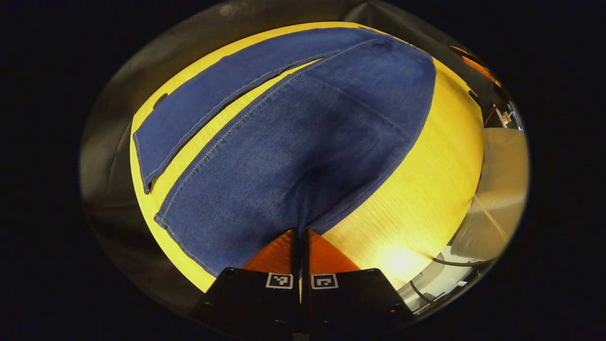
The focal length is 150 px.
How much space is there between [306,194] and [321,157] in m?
0.04

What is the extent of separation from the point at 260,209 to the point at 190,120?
18.3cm

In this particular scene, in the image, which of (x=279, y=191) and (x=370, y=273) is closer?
(x=370, y=273)

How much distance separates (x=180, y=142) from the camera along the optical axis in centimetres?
16.2

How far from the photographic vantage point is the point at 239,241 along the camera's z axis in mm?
133

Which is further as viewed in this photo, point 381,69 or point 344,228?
point 381,69

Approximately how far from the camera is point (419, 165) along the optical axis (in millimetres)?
145

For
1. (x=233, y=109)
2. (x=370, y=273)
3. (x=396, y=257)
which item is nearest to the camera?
(x=370, y=273)

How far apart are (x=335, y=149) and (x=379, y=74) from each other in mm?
186

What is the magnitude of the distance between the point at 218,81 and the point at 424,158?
33.7 cm

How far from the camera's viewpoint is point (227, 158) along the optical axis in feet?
0.50

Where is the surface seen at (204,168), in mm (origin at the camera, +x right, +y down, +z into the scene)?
(-116, -7, 152)

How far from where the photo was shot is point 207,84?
18.1 cm

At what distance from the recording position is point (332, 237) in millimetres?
135

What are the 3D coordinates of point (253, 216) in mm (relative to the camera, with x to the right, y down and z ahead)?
(-48, 48, 138)

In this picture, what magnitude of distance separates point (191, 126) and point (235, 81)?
105 mm

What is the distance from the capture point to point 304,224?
136 millimetres

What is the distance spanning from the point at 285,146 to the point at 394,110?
0.496 feet

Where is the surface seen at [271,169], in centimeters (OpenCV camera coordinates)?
(-3.1, -0.5, 14.7)

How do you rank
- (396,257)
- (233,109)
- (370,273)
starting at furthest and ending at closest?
(233,109) > (396,257) > (370,273)

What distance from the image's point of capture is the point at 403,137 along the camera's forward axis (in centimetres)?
15.0

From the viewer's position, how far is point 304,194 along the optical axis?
0.464ft

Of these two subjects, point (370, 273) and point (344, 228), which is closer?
point (370, 273)
